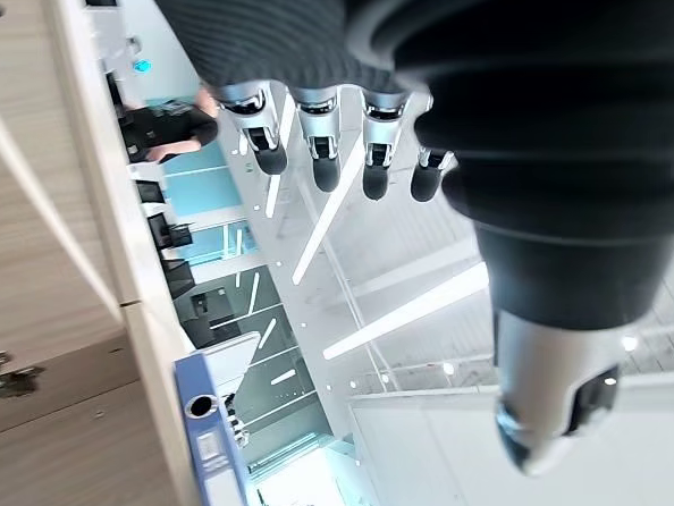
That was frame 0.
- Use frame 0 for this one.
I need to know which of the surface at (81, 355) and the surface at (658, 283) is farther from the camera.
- The surface at (81, 355)
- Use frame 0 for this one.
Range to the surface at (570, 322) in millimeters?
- 61 millimeters
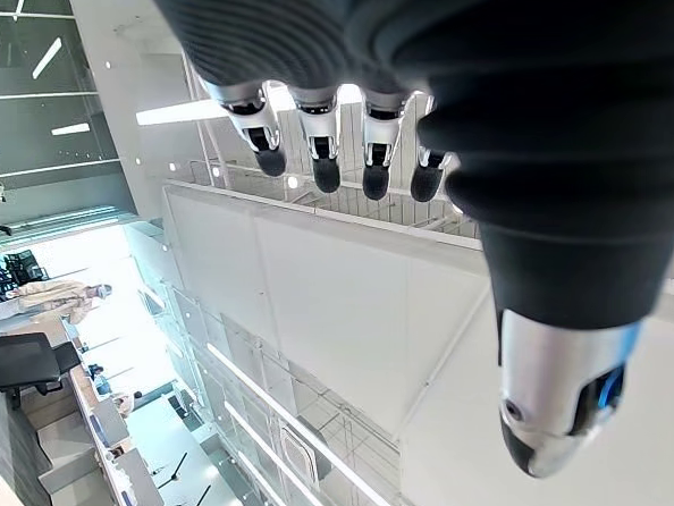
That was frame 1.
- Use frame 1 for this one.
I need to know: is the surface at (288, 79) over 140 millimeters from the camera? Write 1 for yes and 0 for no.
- 0
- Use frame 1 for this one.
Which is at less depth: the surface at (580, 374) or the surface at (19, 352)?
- The surface at (580, 374)
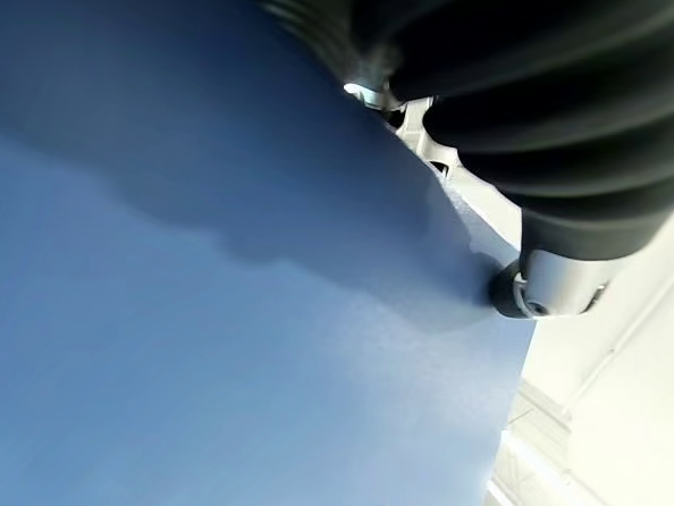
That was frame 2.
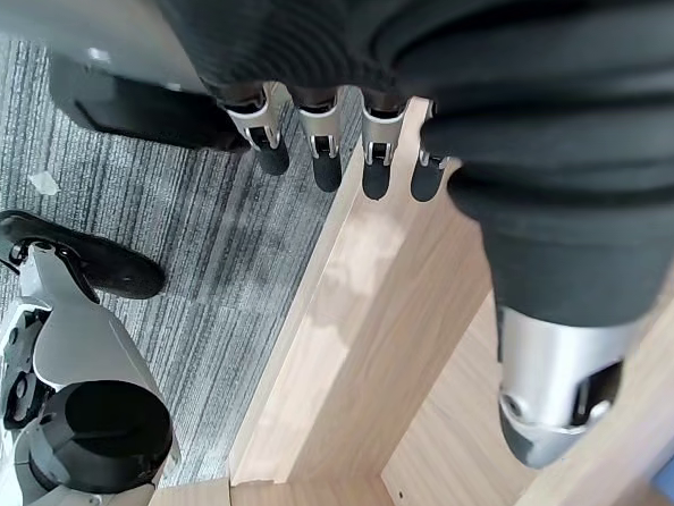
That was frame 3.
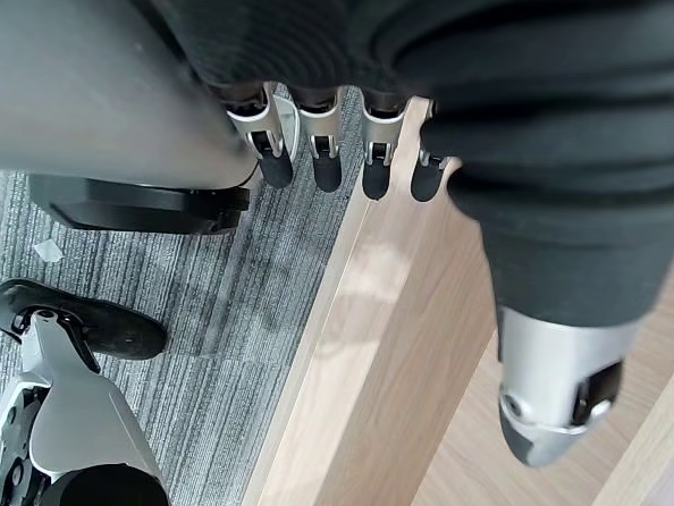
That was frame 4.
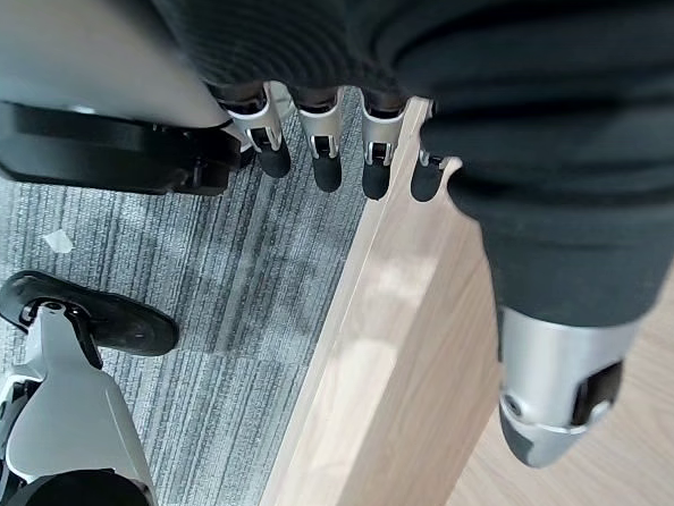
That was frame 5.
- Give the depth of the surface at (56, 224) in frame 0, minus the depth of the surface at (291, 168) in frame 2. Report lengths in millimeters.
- 168 millimeters
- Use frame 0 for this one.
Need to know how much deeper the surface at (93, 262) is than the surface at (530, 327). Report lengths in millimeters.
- 294 millimeters
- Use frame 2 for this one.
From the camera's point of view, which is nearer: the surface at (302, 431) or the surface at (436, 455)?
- The surface at (302, 431)
